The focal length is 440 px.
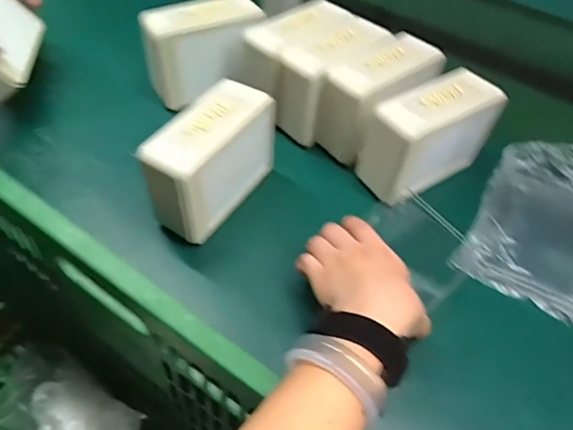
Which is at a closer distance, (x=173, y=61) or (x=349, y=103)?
(x=349, y=103)

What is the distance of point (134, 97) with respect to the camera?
554 millimetres

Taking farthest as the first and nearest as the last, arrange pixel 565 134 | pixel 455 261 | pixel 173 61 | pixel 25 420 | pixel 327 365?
1. pixel 565 134
2. pixel 25 420
3. pixel 173 61
4. pixel 455 261
5. pixel 327 365

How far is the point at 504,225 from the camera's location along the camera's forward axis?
47.7 centimetres

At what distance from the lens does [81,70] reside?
59.2 centimetres

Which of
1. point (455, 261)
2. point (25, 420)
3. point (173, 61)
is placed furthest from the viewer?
point (25, 420)

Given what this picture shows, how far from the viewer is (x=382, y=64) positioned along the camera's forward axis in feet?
1.583

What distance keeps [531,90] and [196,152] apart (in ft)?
1.825

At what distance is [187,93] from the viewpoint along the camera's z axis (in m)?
0.531

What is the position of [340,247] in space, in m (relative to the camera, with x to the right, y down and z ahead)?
(0.046, 0.028, 0.381)

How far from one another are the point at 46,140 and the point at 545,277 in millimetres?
562

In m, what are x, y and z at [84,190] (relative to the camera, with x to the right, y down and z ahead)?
(-0.221, -0.026, 0.473)

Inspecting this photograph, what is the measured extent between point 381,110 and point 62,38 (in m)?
0.486

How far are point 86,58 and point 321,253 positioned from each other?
0.456 m

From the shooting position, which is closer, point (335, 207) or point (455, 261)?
point (455, 261)

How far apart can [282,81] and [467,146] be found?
22.3cm

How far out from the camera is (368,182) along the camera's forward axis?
49.5 cm

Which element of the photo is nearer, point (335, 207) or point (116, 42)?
point (335, 207)

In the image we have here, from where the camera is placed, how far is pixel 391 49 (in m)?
0.501

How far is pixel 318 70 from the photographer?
1.550 feet

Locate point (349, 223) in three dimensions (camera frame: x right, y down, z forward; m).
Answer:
(0.059, 0.008, 0.418)

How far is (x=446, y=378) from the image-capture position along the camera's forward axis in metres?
0.437

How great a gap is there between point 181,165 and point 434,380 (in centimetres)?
31.9
